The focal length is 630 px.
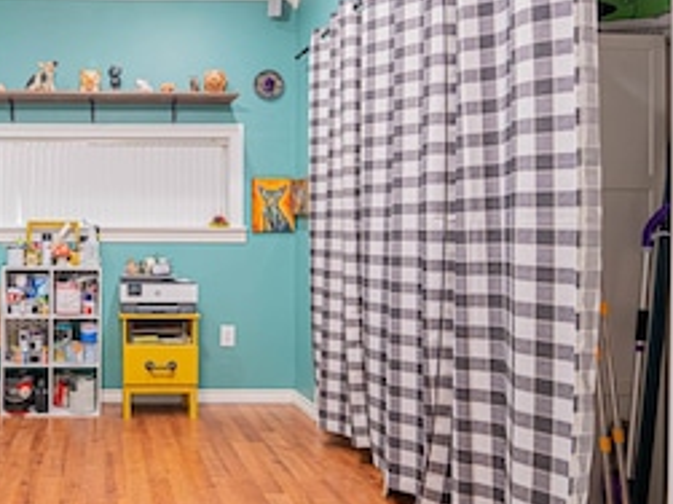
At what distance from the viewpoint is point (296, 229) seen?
4.06 metres

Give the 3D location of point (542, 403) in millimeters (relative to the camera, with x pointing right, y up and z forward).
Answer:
(489, -395, 1966)

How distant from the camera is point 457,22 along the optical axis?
2281 millimetres

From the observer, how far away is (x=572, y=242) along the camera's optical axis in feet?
6.20

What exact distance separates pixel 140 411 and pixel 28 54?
2.31 m

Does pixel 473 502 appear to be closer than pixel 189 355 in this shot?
Yes

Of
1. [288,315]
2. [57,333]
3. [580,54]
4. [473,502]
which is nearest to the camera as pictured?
[580,54]

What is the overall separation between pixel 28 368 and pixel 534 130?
2827mm

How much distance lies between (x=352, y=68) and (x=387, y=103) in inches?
14.6

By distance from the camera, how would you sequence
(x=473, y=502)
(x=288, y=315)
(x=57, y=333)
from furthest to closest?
(x=288, y=315) > (x=57, y=333) > (x=473, y=502)

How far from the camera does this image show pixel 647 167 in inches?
92.7

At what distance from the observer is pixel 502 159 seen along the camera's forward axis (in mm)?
2120

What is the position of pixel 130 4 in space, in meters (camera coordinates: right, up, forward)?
(-1.29, 1.56, 3.69)

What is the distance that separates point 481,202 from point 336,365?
133cm

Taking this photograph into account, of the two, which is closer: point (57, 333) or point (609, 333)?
point (609, 333)

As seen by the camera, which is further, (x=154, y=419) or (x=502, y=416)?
(x=154, y=419)

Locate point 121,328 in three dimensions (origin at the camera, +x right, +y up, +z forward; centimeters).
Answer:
(-130, -46, 362)

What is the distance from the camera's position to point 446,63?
2.35 meters

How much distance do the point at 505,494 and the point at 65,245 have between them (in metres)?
2.50

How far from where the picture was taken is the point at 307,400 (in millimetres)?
3870

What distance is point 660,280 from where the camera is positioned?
2.15 metres

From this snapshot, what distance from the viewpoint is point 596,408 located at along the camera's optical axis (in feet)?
6.86

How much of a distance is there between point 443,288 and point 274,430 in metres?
1.58
